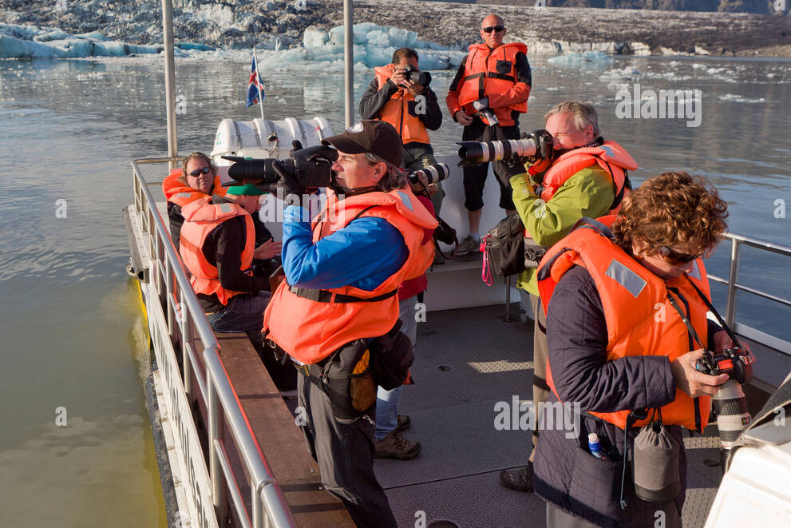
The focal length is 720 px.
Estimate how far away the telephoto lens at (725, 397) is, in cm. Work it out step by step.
Endpoints: (705, 350), (735, 442)
Real size ≈ 22.3 cm
Size in pixels = √((735 − 705)² + (442 − 350)²) = 97 px
Depth = focal length × real size / size in pixels = 720 × 22.3 / 97 = 165.5 cm
